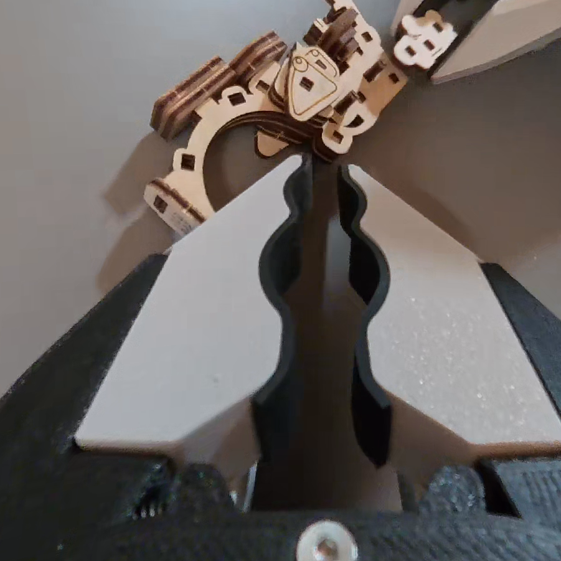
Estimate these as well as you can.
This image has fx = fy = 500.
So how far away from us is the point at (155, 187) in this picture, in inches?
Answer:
approx. 4.6 in
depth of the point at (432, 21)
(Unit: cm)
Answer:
approx. 14.1 cm
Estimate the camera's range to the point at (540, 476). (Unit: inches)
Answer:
approx. 2.4 in
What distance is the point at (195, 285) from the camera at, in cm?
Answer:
approx. 9.2 cm
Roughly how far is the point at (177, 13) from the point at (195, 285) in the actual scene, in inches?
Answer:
approx. 3.6 in
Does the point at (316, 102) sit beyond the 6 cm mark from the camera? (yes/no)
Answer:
yes
